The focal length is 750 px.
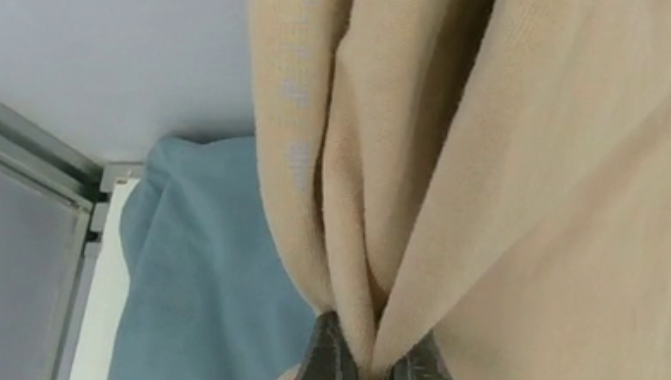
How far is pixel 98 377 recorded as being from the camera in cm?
47.7

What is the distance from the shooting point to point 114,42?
37.4cm

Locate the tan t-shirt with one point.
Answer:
[546,167]

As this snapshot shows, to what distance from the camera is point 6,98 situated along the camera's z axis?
0.468m

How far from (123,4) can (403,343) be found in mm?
267

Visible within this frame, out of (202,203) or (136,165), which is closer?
(202,203)

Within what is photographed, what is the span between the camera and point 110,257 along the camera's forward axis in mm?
514

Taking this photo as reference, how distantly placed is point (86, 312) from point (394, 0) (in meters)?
0.428

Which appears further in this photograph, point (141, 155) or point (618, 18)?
point (141, 155)

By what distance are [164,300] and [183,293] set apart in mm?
11

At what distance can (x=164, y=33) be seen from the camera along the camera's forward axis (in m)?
0.357

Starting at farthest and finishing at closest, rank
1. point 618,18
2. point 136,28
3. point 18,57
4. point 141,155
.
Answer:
point 141,155, point 18,57, point 136,28, point 618,18

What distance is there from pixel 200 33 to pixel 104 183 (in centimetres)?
24.0

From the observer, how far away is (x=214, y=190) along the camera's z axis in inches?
16.85

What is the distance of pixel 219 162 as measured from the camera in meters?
0.432

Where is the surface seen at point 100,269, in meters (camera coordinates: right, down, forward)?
(-0.158, 0.054, 0.514)

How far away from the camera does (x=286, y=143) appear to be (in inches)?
5.27

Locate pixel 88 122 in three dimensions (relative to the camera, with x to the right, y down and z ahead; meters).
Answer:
(-0.155, -0.042, 0.488)

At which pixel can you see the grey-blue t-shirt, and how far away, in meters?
[202, 289], 0.412 meters
